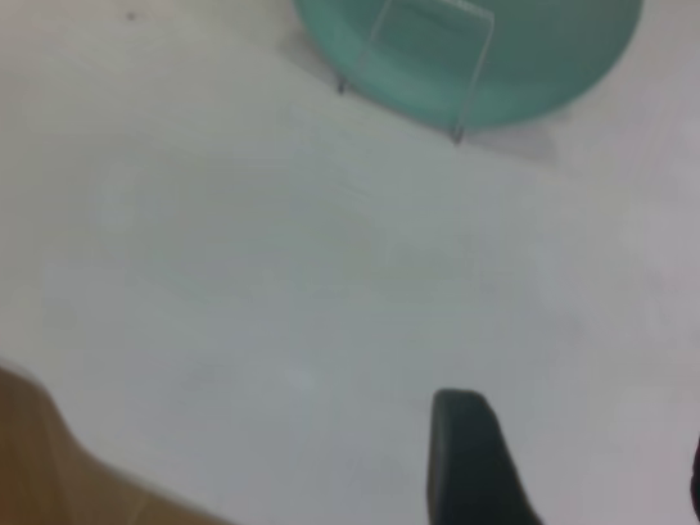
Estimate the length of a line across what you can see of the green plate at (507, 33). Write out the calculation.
Actual size ≈ 19.4 cm
Endpoints: (311, 33), (632, 33)
Size in the image = 632 - 311 = 321 px
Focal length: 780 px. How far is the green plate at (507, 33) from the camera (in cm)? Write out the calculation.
Depth = focal length · actual size / size in the image = 780 · 19.4 / 321 = 47.1 cm
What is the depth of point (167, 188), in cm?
47.8
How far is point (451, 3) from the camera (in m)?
0.50
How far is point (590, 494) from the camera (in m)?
0.43
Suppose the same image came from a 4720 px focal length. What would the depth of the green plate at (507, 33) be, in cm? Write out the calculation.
Depth = focal length · actual size / size in the image = 4720 · 19.4 / 321 = 285.3 cm
